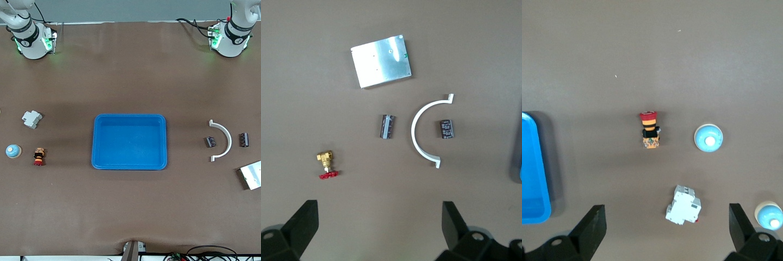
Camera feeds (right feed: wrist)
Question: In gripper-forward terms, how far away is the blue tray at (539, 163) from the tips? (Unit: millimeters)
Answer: Around 299 mm forward.

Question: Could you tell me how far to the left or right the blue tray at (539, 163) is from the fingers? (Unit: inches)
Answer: About 11.8 in left, I think.

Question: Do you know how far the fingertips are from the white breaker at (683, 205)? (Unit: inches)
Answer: Something like 13.0 in.

